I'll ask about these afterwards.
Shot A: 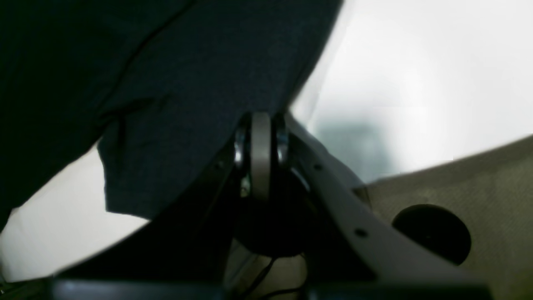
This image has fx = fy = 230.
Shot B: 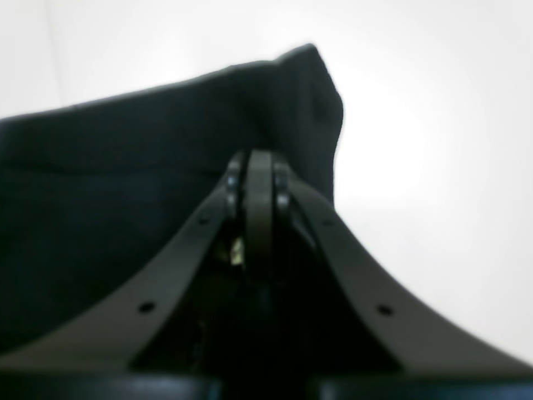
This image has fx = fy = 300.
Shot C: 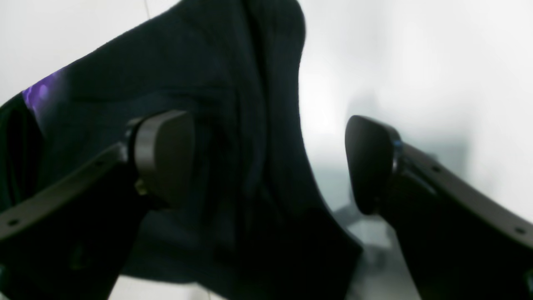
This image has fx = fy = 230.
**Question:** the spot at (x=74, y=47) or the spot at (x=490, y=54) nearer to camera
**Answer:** The spot at (x=490, y=54), by the look of it.

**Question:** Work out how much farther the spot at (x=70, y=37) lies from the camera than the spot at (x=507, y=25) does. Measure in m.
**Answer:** Around 0.074m deeper.

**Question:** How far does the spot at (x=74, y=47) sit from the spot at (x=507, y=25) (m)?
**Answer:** Looks like 0.294m.

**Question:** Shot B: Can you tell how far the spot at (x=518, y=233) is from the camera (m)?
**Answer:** 0.202m or so.

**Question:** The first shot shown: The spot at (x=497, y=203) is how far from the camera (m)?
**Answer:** 0.671m or so.

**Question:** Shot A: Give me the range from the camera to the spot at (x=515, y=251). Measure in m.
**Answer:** Looks like 0.668m.

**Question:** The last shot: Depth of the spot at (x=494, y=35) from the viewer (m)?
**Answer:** 0.116m from the camera.

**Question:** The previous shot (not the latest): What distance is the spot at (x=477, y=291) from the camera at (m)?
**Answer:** The depth is 0.201m.

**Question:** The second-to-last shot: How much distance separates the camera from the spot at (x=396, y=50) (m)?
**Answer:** Looks like 0.200m.

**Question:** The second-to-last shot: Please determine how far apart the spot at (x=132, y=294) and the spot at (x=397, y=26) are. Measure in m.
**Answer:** Straight line: 0.224m.

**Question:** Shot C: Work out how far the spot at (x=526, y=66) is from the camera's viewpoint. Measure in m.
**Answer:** Estimated at 0.114m.

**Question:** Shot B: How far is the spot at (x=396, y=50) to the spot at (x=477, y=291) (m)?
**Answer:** It's about 0.168m.

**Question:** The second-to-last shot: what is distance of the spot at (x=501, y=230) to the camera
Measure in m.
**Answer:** Estimated at 0.202m.

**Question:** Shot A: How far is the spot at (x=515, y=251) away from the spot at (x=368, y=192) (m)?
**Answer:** Somewhere around 0.437m.

